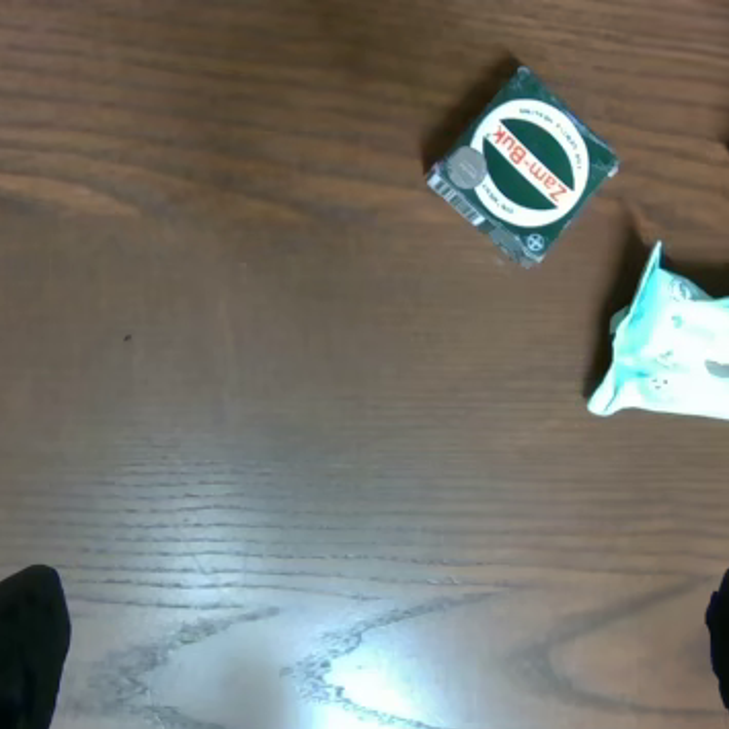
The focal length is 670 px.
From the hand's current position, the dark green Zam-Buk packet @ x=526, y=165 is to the right.
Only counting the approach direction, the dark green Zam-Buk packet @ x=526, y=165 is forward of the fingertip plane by 23.7 centimeters.
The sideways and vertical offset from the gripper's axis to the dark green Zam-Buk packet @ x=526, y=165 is 6.4 centimeters right and 2.4 centimeters up.
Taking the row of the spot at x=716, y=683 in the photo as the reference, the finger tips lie above it.
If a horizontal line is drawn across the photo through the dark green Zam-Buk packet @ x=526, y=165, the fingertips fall below it.
